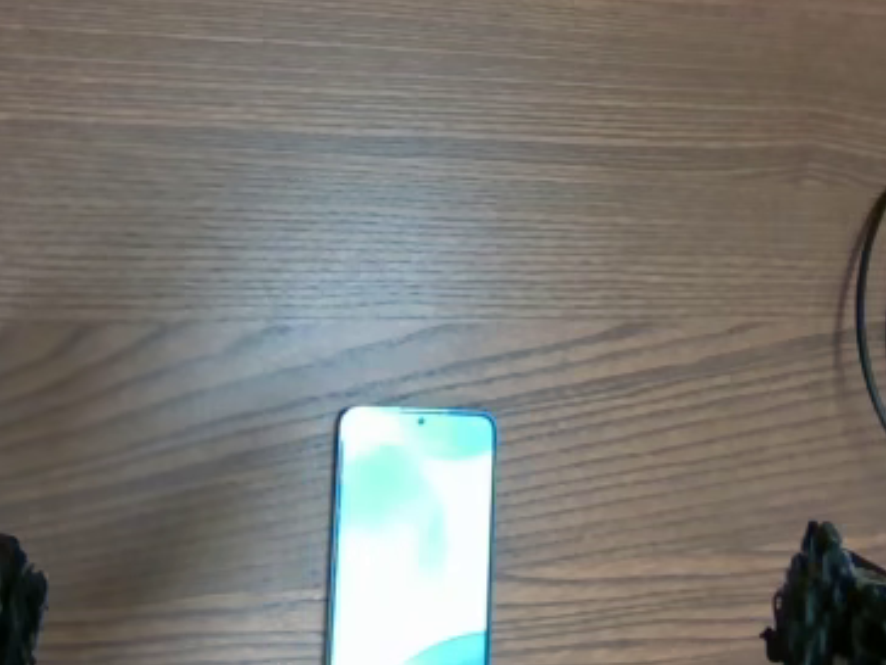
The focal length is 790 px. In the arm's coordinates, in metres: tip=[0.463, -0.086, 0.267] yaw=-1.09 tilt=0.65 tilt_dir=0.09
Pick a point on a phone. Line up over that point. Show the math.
Phone: pixel (415, 454)
Going straight down, the gripper lands at: (247, 453)
Offset right in the image ≈ 0.076 m
Offset up in the image ≈ 0.000 m
Image right, in the arm's axes = (cos(yaw), sin(yaw)) = (cos(-1.09), sin(-1.09)) = (0.462, -0.887)
Image up, in the arm's axes = (-sin(yaw), cos(yaw)) = (0.887, 0.462)
Move = offset right × image right + offset up × image up = 0.076 × (0.462, -0.887) + 0.000 × (0.887, 0.462) = (0.035, -0.067) m
Goal = tip + move = (0.463, -0.086) + (0.035, -0.067) = (0.498, -0.153) m
Length of the move = √(0.035² + (-0.067)²) = 0.076 m
Lined up already (within 0.02 m)? 0.076 ≥ 0.02, so no
